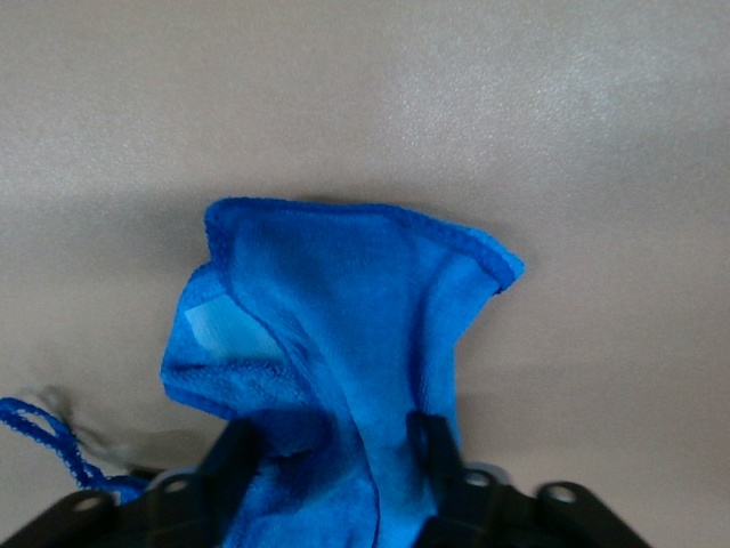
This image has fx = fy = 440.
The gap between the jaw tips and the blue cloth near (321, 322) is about 5.7 cm.
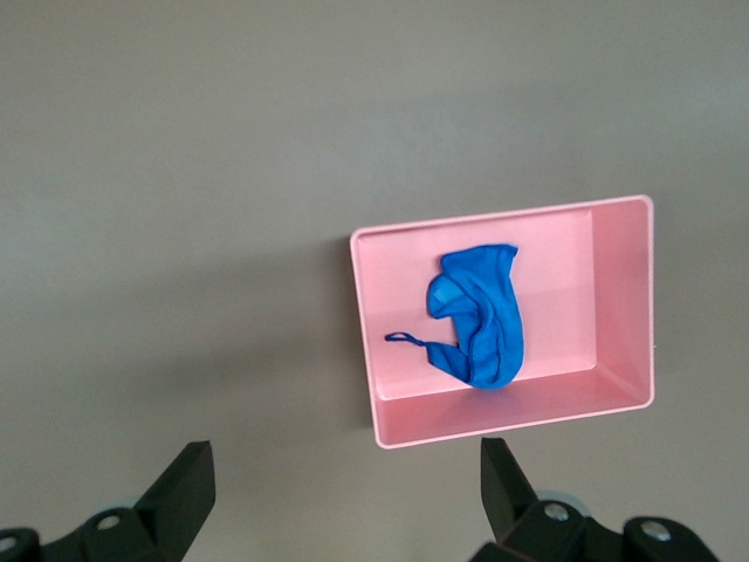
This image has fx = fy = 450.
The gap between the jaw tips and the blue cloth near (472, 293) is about 41.2 cm.
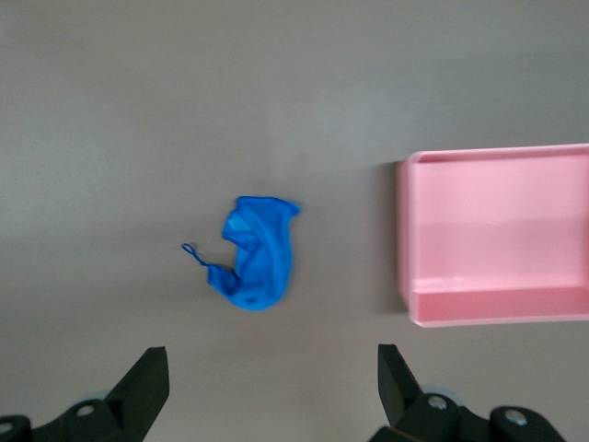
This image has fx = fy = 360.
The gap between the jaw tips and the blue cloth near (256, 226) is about 40.0 cm.
